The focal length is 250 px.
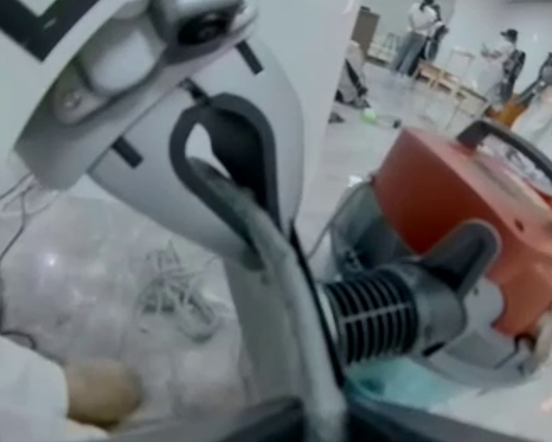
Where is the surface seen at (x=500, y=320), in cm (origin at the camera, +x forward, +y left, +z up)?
(12.8, -16.1, -6.6)

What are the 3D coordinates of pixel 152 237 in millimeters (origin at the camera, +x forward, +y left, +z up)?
(653, 324, -36)

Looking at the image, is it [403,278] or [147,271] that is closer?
[403,278]

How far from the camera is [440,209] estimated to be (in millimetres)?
150

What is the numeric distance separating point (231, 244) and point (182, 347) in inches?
16.36

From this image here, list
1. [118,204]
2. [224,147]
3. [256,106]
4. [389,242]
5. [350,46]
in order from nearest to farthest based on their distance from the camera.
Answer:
[256,106] < [224,147] < [389,242] < [118,204] < [350,46]

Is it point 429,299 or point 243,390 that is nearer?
point 429,299

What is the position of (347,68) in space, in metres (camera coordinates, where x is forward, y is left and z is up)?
(1.670, -0.459, 1.101)

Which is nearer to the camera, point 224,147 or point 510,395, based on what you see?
point 224,147

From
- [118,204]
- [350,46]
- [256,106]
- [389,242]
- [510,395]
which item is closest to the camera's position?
[256,106]

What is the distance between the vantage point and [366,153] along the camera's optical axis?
121.4 centimetres

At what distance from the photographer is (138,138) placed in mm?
99

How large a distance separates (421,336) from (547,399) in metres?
0.824

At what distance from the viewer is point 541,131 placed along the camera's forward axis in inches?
82.65

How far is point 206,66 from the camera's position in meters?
0.101

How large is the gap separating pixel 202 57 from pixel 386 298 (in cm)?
14.0

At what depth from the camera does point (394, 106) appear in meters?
2.110

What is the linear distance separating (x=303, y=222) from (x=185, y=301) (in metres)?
0.424

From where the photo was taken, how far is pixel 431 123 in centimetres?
197.0

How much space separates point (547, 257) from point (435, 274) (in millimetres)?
84

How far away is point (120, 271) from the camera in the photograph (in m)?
0.568

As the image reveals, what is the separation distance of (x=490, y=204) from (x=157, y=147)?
0.589 feet

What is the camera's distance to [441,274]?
0.416ft
